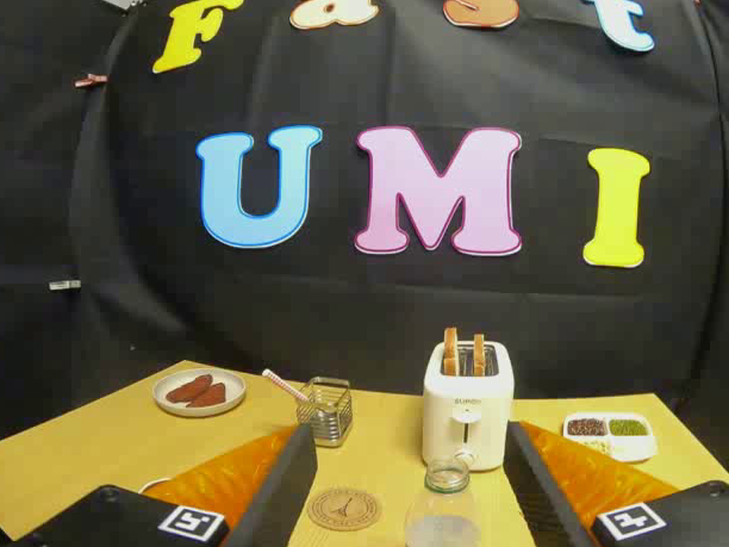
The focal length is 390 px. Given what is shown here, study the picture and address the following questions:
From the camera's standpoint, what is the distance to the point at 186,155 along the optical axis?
2.988 feet

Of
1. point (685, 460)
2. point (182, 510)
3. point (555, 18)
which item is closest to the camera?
point (182, 510)

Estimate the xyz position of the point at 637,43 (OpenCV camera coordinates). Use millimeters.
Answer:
(688, -706, 655)

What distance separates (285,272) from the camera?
873 millimetres

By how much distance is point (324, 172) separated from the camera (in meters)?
0.832

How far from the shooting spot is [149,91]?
0.924 m

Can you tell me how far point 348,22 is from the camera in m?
0.790

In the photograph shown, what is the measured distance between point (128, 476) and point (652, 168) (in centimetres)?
122.4

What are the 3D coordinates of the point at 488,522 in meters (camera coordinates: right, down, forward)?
(0.136, 0.345, 0.359)

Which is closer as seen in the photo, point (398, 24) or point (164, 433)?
point (164, 433)

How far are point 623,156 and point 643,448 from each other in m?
0.704

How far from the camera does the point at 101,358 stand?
1.011 meters

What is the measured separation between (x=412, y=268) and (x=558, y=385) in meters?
0.459

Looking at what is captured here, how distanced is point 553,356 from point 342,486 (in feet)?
1.882

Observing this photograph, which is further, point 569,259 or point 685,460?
point 569,259

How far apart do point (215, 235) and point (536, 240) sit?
2.435ft

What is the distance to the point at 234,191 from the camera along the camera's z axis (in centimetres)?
88.1

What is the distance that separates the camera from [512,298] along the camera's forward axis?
2.553 feet

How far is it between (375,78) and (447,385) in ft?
2.483

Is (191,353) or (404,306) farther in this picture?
(191,353)

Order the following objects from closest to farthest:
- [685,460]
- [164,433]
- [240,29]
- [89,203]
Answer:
1. [685,460]
2. [164,433]
3. [240,29]
4. [89,203]

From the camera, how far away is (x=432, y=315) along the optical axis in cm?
81.1

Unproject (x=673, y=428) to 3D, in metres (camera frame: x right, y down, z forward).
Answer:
(0.537, 0.326, 0.478)
